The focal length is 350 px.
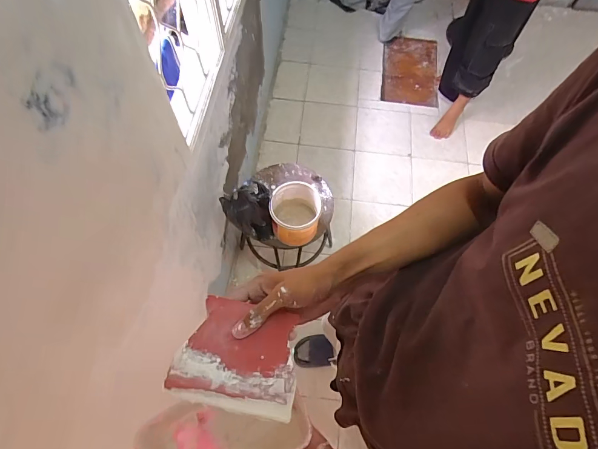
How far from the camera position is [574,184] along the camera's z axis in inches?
9.08

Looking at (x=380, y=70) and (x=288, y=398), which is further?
(x=380, y=70)

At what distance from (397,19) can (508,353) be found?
100.37 inches

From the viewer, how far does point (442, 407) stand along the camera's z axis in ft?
1.063

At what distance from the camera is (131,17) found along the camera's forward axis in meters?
0.575

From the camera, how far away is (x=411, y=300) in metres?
0.426

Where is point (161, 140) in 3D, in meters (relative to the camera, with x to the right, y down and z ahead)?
(-0.307, -0.187, 0.783)

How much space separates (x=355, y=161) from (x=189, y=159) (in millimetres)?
1135

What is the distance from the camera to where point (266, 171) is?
127.9 cm

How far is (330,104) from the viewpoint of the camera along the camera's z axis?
2095 mm

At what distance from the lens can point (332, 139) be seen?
194.5 cm

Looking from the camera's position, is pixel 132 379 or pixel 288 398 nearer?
pixel 288 398

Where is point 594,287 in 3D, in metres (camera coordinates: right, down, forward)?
(0.168, 0.036, 0.199)

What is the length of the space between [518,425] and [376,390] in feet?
0.666

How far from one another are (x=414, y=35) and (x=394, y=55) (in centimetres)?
29.6

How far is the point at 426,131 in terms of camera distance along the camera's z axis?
6.597ft

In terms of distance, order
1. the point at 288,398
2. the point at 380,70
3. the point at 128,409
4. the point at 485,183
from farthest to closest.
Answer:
the point at 380,70
the point at 128,409
the point at 485,183
the point at 288,398

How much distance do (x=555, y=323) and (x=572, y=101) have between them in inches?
6.46

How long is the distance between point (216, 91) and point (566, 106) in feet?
3.291

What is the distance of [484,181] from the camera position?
0.457 meters

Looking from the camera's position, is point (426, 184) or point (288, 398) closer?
point (288, 398)

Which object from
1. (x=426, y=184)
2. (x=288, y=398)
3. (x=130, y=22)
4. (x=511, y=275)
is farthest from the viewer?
(x=426, y=184)

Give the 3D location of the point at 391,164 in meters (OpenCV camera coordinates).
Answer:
(0.498, -0.323, 1.898)
